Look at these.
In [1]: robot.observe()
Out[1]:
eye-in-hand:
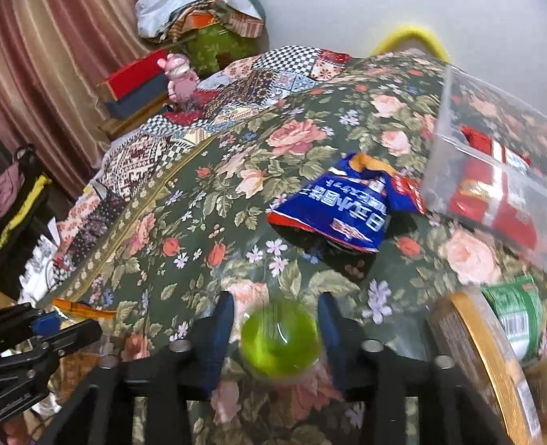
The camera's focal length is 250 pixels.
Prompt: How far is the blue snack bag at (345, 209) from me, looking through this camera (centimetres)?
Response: roughly 15.7 centimeters

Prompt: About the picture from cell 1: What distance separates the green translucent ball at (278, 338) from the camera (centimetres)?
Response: roughly 12.1 centimeters

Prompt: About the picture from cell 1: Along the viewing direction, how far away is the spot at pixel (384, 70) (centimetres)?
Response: roughly 36.2 centimeters

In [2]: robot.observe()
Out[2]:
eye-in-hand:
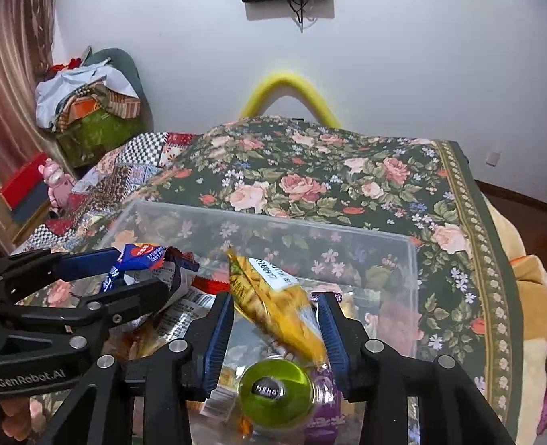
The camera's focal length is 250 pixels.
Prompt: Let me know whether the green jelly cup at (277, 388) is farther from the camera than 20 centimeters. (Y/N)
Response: N

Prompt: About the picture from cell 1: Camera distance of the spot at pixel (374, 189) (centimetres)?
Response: roughly 15.2 centimeters

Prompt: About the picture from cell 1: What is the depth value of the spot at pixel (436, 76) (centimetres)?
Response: roughly 29.4 centimeters

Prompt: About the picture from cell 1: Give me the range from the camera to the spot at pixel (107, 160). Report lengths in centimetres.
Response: roughly 60.3 centimeters

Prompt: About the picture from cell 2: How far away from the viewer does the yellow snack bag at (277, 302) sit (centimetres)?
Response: roughly 12.8 centimeters

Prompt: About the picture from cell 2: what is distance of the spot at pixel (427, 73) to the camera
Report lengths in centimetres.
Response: roughly 87.8 centimeters

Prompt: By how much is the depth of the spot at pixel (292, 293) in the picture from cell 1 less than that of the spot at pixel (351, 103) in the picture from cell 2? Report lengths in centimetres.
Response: 96.4 centimeters

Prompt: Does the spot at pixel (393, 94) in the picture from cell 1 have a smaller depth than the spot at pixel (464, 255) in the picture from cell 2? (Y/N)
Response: N

